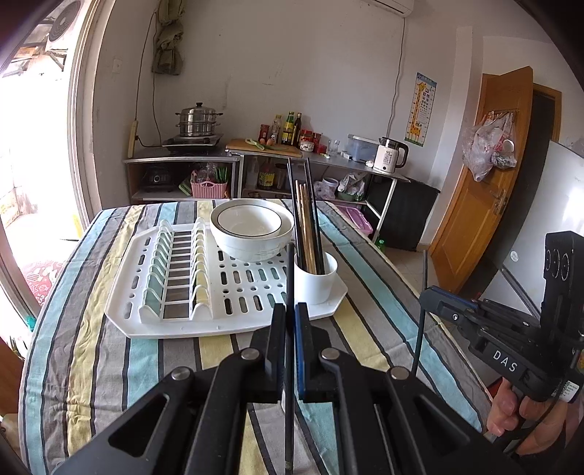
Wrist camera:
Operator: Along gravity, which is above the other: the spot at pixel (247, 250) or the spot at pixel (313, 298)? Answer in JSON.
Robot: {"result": "spot at pixel (247, 250)"}
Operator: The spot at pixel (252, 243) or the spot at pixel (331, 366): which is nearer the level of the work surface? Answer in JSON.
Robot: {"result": "spot at pixel (252, 243)"}
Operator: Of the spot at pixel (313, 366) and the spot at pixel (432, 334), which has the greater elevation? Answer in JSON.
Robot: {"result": "spot at pixel (313, 366)"}
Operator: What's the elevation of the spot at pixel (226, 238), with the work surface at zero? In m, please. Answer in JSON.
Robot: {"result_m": 0.070}
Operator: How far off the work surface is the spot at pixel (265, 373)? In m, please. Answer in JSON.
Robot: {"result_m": 0.188}
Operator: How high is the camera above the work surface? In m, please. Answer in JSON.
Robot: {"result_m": 0.268}
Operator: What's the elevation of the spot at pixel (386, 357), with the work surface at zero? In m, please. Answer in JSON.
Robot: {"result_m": 0.000}
